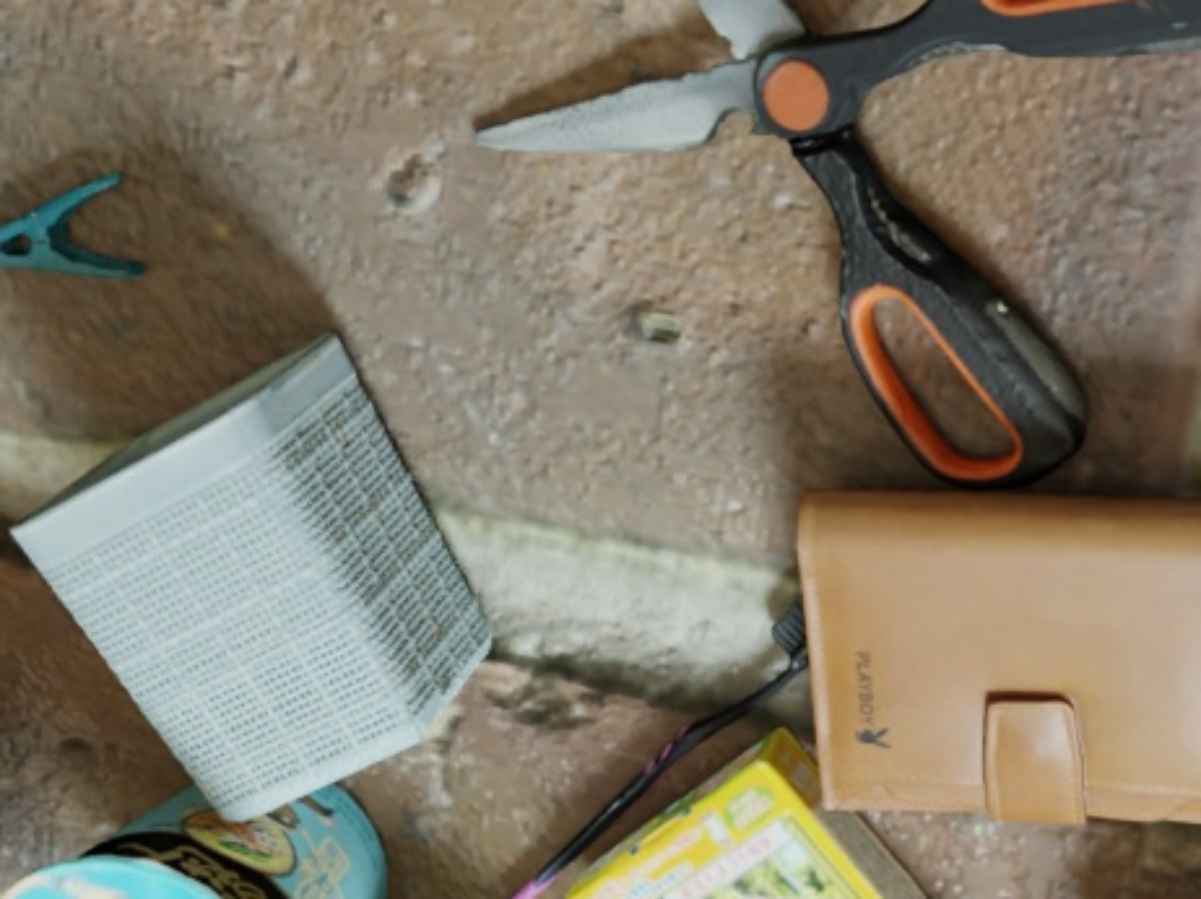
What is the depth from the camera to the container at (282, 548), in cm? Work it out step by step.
Edge pixels: (167, 421), (362, 771)
True size parallel to the image plane ≈ 12.0 cm
Size in pixels = √((362 - 167)² + (771 - 421)²) = 401 px
Focal length ≈ 2390 px
Depth = focal length · true size / size in pixels = 2390 · 12.0 / 401 = 71.5 cm
